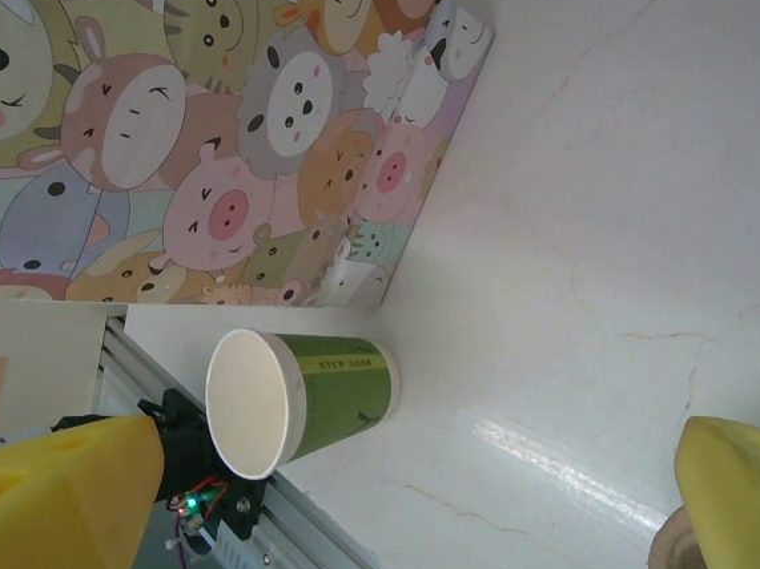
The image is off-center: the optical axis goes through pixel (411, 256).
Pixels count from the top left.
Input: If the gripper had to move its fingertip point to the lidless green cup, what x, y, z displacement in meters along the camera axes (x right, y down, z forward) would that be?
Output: (-0.069, 0.042, 0.192)
